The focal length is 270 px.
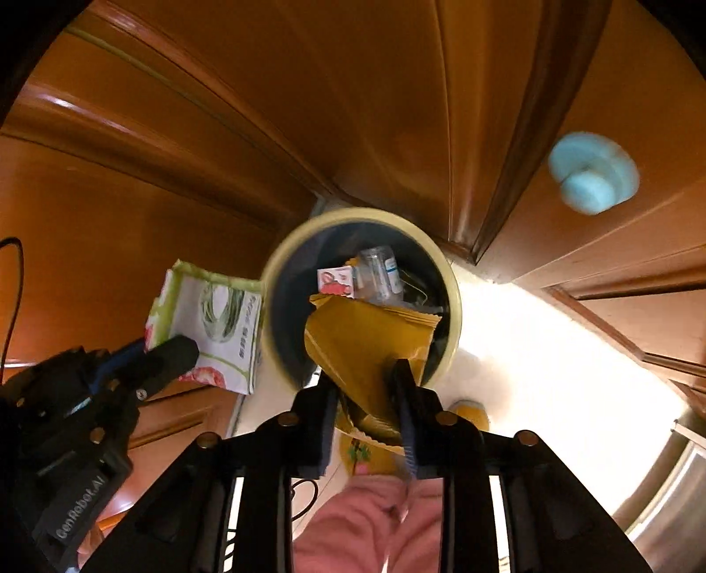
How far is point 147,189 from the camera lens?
216 millimetres

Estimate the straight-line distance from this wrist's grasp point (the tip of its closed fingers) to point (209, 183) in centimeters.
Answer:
31.9

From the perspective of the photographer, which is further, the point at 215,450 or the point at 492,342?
the point at 492,342

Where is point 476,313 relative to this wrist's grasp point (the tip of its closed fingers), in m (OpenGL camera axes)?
(0.208, 0.014, -0.339)

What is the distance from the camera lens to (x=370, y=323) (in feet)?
0.369

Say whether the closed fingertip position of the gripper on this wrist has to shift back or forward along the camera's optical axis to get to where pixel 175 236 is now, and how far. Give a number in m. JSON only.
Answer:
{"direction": "forward", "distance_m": 0.158}

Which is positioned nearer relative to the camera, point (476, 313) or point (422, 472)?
point (422, 472)

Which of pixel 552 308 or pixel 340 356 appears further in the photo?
pixel 552 308

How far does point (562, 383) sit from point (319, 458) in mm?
532

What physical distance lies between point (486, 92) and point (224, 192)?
33.9cm

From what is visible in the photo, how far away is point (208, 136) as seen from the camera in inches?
9.65

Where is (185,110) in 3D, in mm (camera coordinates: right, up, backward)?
(-190, 207, -196)

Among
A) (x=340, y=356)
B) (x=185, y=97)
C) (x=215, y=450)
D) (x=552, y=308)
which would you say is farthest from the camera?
(x=552, y=308)

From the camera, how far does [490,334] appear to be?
1.503 feet

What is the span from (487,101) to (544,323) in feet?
1.424

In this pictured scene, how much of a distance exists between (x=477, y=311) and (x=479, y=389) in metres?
0.147

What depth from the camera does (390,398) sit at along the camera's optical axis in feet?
0.324

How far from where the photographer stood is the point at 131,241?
8.90 inches

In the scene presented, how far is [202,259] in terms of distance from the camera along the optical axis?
0.351m

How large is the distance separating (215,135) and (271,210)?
7.19 inches

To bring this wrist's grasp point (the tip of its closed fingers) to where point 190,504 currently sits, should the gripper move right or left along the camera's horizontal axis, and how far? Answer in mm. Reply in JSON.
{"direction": "left", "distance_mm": 40}

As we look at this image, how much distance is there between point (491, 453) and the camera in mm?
61

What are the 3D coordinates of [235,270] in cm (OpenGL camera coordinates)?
(-21.3, 5.3, -43.0)

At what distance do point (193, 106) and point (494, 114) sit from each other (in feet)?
0.966

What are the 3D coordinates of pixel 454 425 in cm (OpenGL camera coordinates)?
(2.6, -3.5, -6.9)

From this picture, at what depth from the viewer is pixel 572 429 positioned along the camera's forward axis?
38.0 centimetres

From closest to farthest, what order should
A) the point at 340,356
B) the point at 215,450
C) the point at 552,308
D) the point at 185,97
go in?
the point at 215,450
the point at 340,356
the point at 185,97
the point at 552,308
